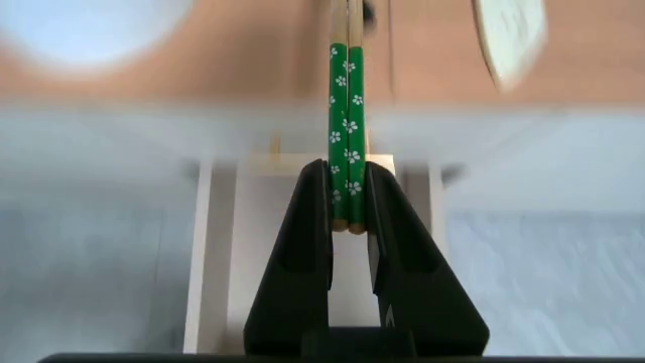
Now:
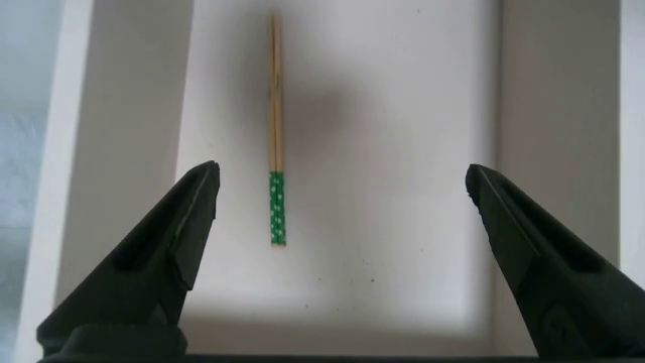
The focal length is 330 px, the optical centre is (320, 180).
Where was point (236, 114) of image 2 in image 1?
[263, 213]
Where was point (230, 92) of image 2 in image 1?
[259, 201]
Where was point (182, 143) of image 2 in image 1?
[234, 232]
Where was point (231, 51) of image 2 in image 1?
[258, 178]
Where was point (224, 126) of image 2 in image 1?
[256, 220]
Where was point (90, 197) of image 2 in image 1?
[208, 269]
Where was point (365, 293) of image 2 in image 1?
[341, 312]
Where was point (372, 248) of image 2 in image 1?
[344, 286]
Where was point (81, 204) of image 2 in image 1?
[206, 273]
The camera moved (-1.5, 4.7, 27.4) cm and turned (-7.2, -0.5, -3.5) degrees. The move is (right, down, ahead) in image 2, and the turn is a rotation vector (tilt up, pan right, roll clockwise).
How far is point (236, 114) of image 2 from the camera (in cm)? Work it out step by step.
Match in image 1: (263, 213)
Lens distortion: small
With the camera's turn undone = (263, 213) rotated by (7.2, 0.5, 3.5) degrees = (266, 168)
Parallax in y = 168 − 114 = 54 px
Pixels from centre = 168 − 180 = -12 px
Depth = (focal length × move down − pixels from centre × move ahead) ÷ parallax = (330 × 4.7 − (-12) × 27.4) ÷ 54 = (1551 − (-328.8)) ÷ 54 = 1879.8 ÷ 54 = 34.8 cm
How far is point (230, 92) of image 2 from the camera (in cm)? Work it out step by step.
Match in image 1: (259, 201)
Lens distortion: small
With the camera's turn undone = (259, 201) rotated by (7.2, 0.5, 3.5) degrees = (262, 156)
Parallax in y = 156 − 92 = 64 px
Pixels from centre = 156 − 180 = -24 px
Depth = (focal length × move down − pixels from centre × move ahead) ÷ parallax = (330 × 4.7 − (-24) × 27.4) ÷ 64 = (1551 − (-657.6)) ÷ 64 = 2208.6 ÷ 64 = 34.5 cm
